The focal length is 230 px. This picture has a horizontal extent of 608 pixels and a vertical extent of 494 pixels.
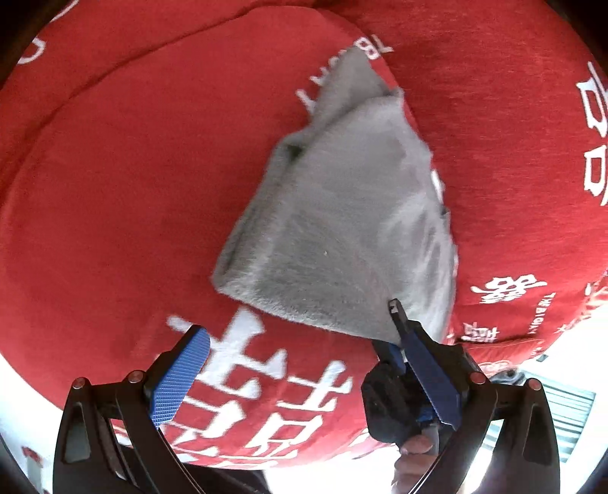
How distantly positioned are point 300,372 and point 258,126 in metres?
0.194

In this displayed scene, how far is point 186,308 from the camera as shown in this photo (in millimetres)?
119

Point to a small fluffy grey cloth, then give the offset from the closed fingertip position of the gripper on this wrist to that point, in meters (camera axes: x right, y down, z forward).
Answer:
(342, 228), offset (0.028, -0.058, 0.042)

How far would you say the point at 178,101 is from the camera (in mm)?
102

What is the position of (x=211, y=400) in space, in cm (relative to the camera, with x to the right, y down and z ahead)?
(-6.7, 10.1, 13.5)

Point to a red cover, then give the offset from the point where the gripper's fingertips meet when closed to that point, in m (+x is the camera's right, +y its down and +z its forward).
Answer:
[133, 190], offset (-0.091, -0.071, -0.035)

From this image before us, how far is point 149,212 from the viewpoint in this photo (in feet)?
0.336

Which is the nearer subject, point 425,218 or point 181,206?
point 181,206

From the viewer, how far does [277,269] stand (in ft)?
0.461

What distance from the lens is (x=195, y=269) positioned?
0.397 ft

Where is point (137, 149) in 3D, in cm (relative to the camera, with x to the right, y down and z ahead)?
(-9.2, -6.0, 9.3)

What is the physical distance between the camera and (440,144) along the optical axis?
30.9cm

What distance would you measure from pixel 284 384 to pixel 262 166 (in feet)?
0.553

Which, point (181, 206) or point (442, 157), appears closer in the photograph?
point (181, 206)

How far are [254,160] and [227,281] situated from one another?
0.077 meters

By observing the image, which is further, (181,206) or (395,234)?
(395,234)

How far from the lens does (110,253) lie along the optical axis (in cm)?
9.1

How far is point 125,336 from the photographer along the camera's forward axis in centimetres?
9.9
